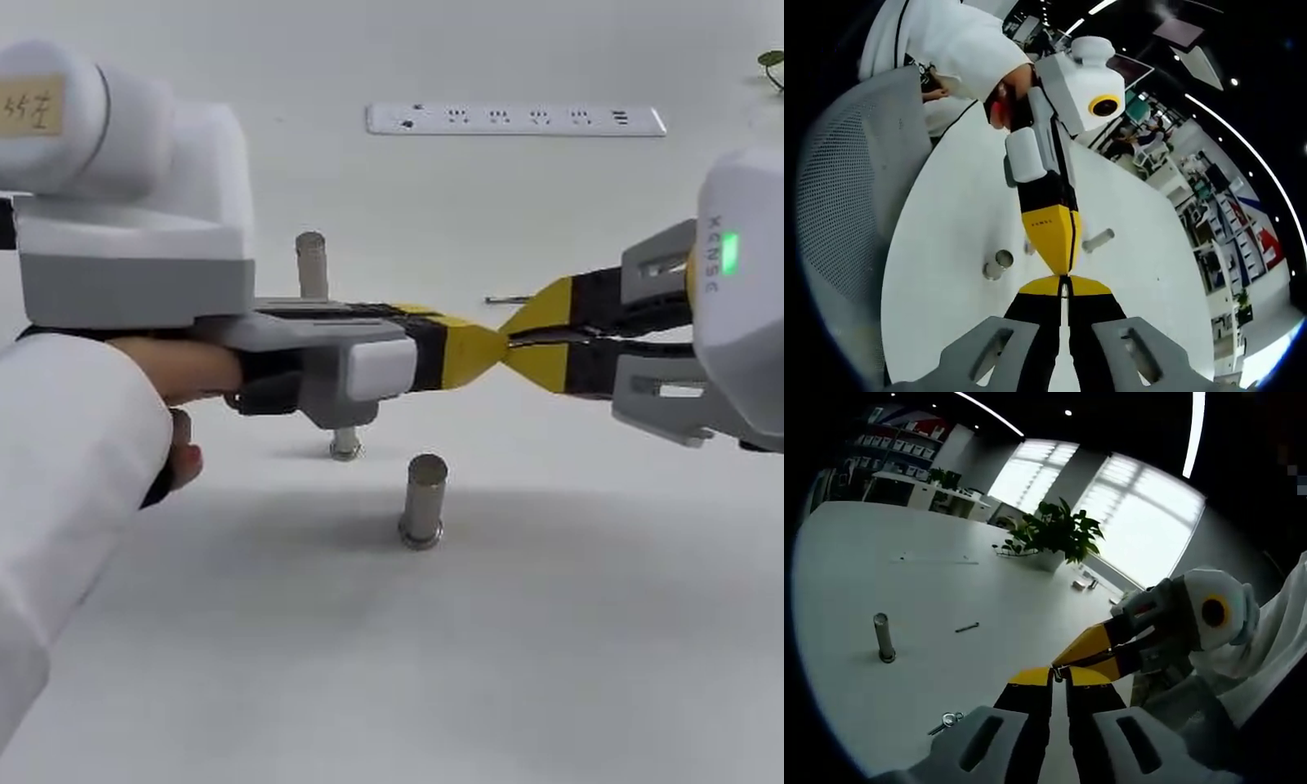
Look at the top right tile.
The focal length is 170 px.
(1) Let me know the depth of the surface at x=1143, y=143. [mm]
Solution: 2084 mm or so.
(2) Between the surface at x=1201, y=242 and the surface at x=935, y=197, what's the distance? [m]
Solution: About 5.277 m.
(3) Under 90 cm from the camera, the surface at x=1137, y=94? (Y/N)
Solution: N
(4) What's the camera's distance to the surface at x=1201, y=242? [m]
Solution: About 3.357 m.
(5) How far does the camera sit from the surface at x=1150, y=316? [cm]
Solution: I'd estimate 29.6 cm.
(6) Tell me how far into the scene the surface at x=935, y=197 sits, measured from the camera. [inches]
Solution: The camera is 8.4 in from the surface at x=935, y=197.
